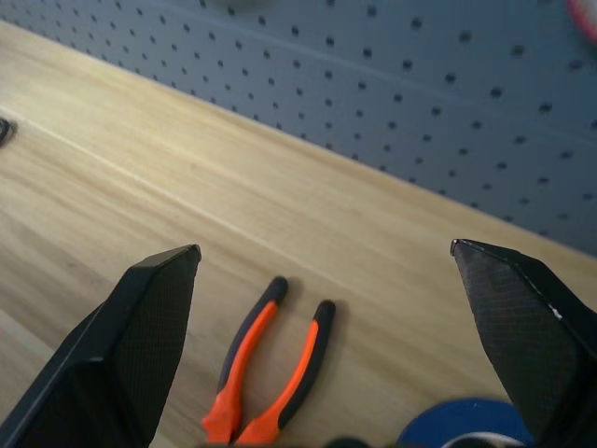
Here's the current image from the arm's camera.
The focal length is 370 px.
Q: For this image, determine the depth of point (229, 373). No need to be exact.
A: 22 cm
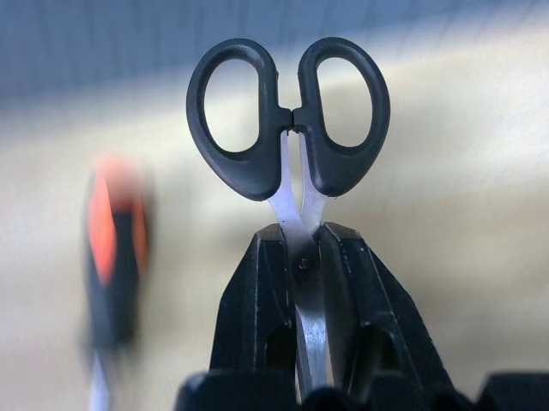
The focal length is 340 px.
Q: For this image, determine the depth of point (147, 48). No need to be exact.
A: 19 cm
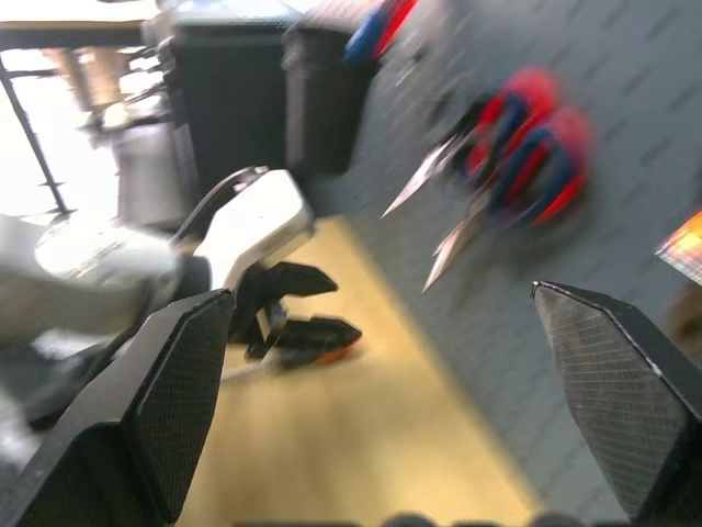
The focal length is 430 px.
Q: For this image, determine the depth of point (378, 164). No need to be exact.
A: 48 cm
